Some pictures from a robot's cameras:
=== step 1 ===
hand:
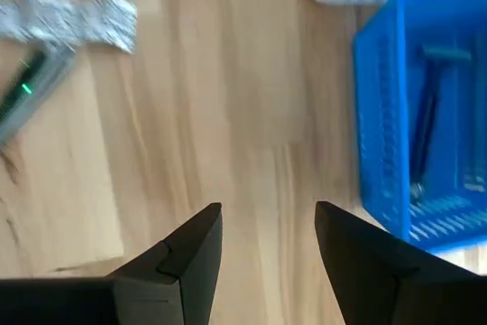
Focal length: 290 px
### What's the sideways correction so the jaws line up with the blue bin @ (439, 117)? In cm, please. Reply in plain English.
About 14.2 cm to the right, I think.

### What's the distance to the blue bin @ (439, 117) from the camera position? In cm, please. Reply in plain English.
Looks like 22.6 cm.

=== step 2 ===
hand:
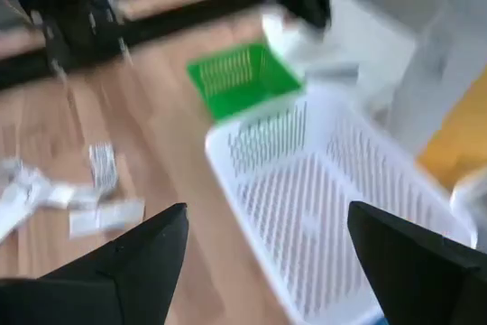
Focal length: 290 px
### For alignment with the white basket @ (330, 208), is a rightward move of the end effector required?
Yes.

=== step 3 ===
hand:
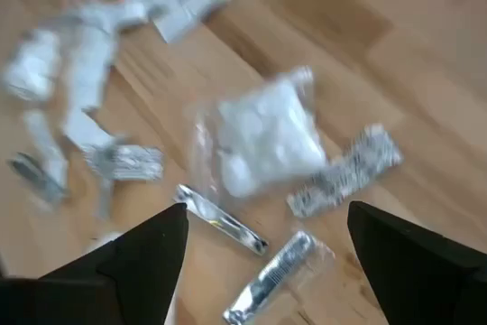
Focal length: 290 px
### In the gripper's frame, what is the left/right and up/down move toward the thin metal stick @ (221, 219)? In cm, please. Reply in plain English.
Move 2.7 cm to the left and 5.7 cm down.

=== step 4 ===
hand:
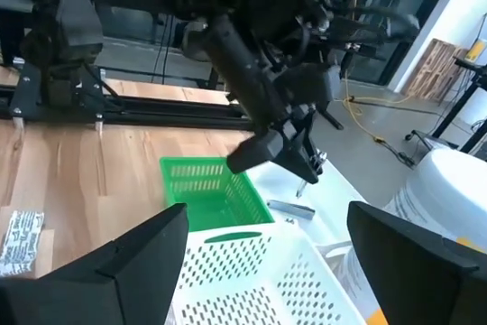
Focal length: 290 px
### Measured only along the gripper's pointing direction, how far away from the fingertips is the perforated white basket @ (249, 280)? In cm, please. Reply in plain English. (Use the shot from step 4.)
17.0 cm forward.

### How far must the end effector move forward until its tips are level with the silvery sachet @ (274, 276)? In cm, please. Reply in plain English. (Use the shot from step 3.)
Close to 6.1 cm.

